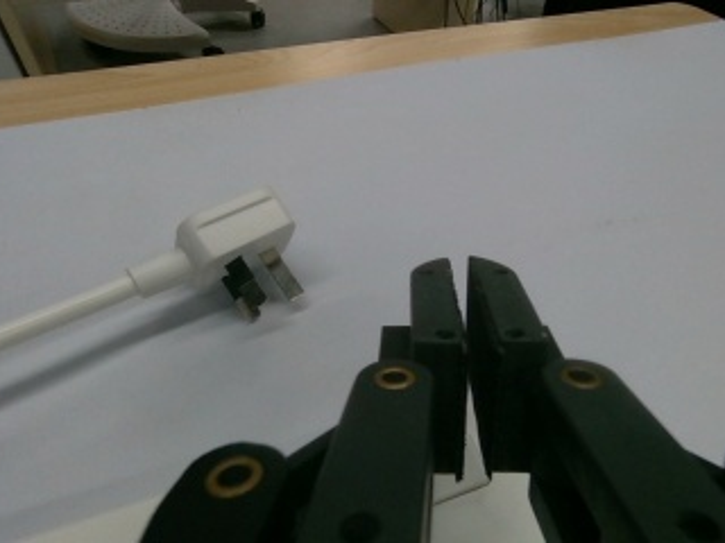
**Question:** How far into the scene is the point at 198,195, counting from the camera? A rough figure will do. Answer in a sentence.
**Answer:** From the viewpoint of this photo, the point at 198,195 is 9 in away.

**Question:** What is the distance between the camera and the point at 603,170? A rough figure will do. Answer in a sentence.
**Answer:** The camera sees the point at 603,170 at a depth of 10 in.

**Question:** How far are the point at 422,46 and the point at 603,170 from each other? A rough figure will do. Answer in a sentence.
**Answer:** The straight-line distance between the point at 422,46 and the point at 603,170 is 8 in.

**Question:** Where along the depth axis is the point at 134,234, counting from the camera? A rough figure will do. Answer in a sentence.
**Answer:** Seen from the camera, the point at 134,234 lies at a depth of 8 in.

